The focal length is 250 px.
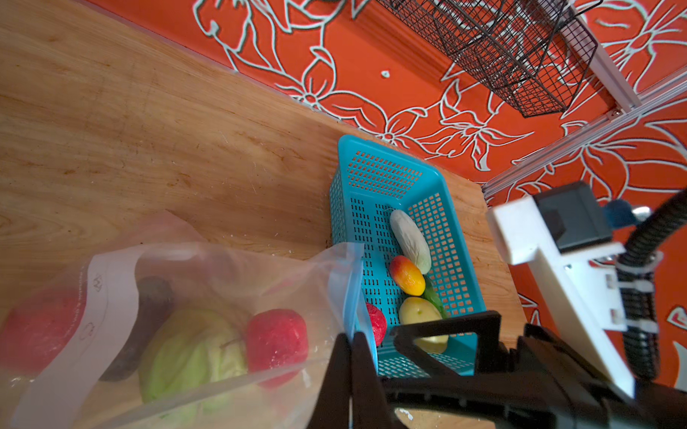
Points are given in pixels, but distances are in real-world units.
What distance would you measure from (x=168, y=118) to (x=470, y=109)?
25.35 inches

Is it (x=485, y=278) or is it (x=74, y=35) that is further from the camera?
(x=485, y=278)

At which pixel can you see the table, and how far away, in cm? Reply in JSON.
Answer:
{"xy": [138, 121], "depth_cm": 36.1}

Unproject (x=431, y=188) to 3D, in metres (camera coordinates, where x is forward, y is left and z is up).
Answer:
(0.542, -0.191, 0.054)

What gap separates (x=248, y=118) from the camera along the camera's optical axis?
0.46 meters

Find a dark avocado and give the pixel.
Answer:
(146, 313)

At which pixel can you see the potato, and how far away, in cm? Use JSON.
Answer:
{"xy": [420, 313], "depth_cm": 42.8}

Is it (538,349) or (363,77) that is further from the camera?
(363,77)

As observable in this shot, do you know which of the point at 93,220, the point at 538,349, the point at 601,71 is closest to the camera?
the point at 538,349

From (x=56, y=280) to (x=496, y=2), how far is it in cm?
69.9

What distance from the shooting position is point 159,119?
1.241 feet

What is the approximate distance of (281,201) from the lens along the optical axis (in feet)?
1.42

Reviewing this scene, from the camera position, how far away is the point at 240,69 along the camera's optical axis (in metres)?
0.51

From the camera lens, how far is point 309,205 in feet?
1.51

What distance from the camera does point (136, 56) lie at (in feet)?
1.30

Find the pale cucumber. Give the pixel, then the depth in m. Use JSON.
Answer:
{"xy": [410, 239], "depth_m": 0.494}

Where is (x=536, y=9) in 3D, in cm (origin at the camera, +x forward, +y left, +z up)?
(41.8, -33.8, 33.7)

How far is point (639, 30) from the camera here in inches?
18.34

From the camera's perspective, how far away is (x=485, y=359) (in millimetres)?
186

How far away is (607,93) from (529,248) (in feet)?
2.55

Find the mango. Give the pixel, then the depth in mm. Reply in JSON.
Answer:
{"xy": [407, 275], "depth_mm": 454}

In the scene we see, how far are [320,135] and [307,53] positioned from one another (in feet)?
0.49
